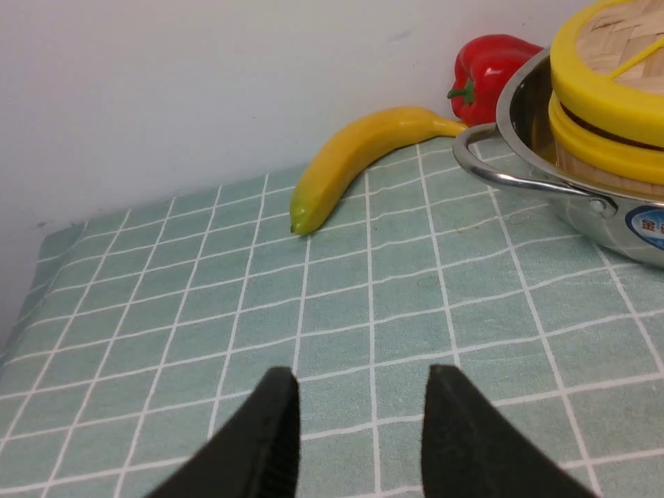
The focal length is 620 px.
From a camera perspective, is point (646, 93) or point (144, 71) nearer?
point (646, 93)

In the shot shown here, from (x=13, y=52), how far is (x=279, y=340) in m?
0.37

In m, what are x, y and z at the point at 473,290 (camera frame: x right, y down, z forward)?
(0.087, 0.025, 0.382)

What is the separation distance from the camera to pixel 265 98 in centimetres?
58.1

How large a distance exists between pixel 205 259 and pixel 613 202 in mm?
324

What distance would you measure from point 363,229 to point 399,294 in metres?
0.09

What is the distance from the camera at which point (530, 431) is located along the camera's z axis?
0.953 feet

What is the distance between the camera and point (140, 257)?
553mm

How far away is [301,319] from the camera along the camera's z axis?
1.348 feet

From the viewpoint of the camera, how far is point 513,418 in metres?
0.30

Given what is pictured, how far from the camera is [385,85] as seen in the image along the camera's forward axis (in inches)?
22.50

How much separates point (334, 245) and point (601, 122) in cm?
21.5

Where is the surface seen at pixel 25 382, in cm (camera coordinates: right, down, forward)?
(-21.7, 9.5, 45.0)

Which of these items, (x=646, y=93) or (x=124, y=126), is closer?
(x=646, y=93)

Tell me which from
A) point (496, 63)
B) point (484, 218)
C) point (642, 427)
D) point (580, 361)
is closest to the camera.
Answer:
point (642, 427)

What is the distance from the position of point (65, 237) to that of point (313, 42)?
0.32 meters

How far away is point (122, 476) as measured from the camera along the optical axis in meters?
0.34

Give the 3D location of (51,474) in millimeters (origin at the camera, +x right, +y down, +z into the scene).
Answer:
(-161, 130, 363)

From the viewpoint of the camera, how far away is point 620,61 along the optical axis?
0.34 m

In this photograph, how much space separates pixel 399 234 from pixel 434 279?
0.212 feet

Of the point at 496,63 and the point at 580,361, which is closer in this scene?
the point at 580,361

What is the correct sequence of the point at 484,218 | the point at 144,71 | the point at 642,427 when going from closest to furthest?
the point at 642,427 → the point at 484,218 → the point at 144,71

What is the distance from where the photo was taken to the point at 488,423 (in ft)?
0.30
